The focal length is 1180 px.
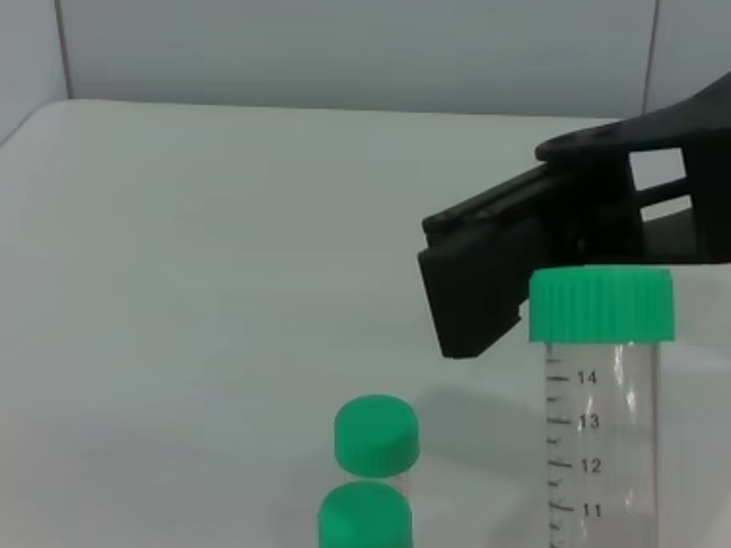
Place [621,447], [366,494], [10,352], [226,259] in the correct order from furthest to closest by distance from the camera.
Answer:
[226,259] > [10,352] > [366,494] > [621,447]

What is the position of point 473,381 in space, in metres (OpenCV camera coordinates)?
(0.046, 0.046, 0.505)

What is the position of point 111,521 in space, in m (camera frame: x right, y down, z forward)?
(-0.092, 0.090, 0.425)

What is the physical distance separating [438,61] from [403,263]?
0.688ft

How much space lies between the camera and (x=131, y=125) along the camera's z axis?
2.416ft

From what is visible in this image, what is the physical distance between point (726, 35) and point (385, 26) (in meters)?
0.206

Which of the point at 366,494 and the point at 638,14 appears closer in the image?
the point at 366,494

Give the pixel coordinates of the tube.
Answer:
(601, 517)

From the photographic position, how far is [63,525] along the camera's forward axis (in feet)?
1.390

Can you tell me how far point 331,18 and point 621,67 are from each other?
0.600 feet

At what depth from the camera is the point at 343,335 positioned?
1.754 ft

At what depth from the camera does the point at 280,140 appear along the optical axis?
71.9 cm

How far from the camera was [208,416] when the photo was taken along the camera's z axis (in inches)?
18.89

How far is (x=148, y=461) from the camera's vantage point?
17.90 inches

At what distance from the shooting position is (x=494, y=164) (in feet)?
2.270

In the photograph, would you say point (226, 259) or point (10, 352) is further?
point (226, 259)

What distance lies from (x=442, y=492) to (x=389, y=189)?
25.5cm

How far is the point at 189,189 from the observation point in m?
0.659
